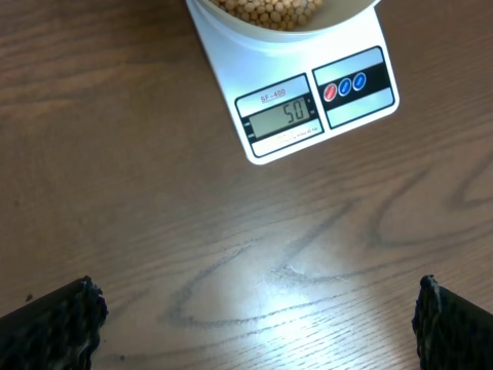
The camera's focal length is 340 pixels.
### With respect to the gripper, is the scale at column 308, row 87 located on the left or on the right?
right

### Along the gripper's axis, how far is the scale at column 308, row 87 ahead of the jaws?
approximately 22.8 cm

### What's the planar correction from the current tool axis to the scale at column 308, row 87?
4.0 cm right, 2.0 cm up

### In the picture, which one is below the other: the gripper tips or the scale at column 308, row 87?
the gripper tips

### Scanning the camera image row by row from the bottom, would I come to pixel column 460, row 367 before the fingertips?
yes

